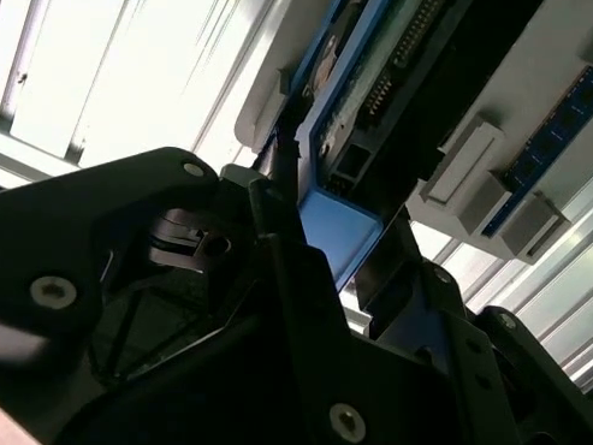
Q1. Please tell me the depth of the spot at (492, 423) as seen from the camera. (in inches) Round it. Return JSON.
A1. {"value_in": 3}

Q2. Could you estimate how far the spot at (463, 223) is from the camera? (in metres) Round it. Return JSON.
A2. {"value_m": 0.29}

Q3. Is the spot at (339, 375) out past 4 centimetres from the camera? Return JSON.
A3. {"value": true}

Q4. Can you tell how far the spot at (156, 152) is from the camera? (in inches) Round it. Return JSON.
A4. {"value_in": 4}

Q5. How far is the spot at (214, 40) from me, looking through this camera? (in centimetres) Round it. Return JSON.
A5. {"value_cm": 25}

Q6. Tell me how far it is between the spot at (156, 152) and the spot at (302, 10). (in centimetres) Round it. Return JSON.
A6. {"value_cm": 16}

